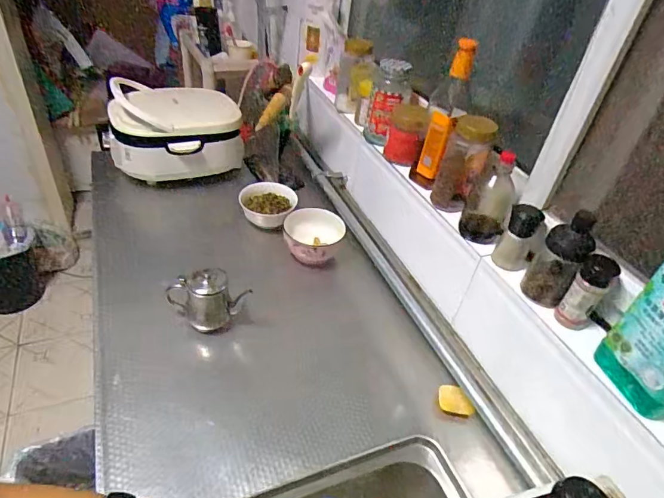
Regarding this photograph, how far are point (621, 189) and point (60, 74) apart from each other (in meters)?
2.11

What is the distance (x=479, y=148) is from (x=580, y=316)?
300mm

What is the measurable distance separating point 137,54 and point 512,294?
2574mm

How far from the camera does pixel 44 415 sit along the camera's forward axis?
141.7 centimetres

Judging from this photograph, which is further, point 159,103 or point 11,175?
point 11,175

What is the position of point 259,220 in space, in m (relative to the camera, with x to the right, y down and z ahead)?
(-0.164, -0.065, 1.002)

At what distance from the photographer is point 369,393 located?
0.93m

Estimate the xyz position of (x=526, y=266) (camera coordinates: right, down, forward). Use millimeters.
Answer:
(290, 26, 661)

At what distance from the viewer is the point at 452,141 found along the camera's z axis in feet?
2.53

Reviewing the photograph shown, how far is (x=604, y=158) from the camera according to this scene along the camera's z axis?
0.63m

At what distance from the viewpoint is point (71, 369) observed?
1.53m

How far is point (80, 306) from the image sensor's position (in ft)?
5.66

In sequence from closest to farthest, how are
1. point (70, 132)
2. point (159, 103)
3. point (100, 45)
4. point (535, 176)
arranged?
1. point (535, 176)
2. point (159, 103)
3. point (70, 132)
4. point (100, 45)

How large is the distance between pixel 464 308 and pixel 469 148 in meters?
0.27

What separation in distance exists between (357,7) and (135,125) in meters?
0.77

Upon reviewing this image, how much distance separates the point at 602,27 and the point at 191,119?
0.84 metres

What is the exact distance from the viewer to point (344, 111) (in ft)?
3.47

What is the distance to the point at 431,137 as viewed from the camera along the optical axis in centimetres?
80.0

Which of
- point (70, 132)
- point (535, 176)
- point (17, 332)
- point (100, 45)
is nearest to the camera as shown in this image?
point (535, 176)

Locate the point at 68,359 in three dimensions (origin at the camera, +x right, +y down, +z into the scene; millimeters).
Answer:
(-922, 387, 1553)

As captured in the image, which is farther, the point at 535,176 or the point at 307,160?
the point at 307,160

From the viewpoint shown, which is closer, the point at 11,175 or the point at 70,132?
the point at 11,175

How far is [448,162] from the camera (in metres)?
0.79
